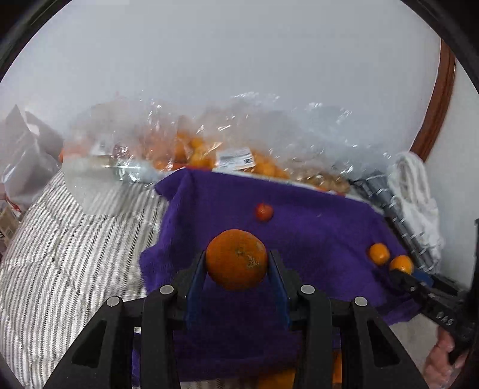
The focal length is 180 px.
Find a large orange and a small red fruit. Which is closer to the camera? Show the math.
Large orange: at (236, 257), depth ≈ 10.4 cm
Small red fruit: at (263, 211), depth ≈ 21.8 cm
Depths: 10.4 < 21.8
Closer to the camera: large orange
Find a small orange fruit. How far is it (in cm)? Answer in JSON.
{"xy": [380, 255], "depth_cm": 19.7}
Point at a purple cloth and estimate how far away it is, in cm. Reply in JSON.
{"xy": [321, 234], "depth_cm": 23.3}
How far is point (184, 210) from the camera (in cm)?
17.4
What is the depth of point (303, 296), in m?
0.072
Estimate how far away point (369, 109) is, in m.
0.325
